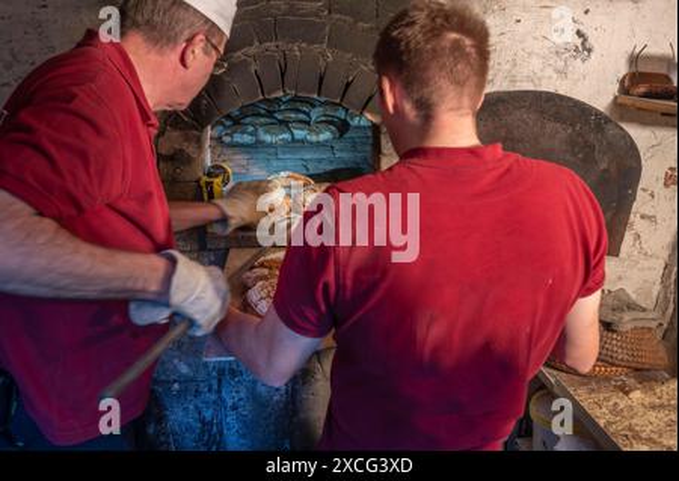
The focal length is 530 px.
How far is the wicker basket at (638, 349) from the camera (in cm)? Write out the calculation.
Edge pixels: (599, 352), (667, 352)
Actual span ≈ 27.0 cm
Span in the image = 667 − 599 = 68 px
Distance from the camera = focal length × actual span ÷ span in the image = 530 × 27.0 ÷ 68 = 210.4 cm
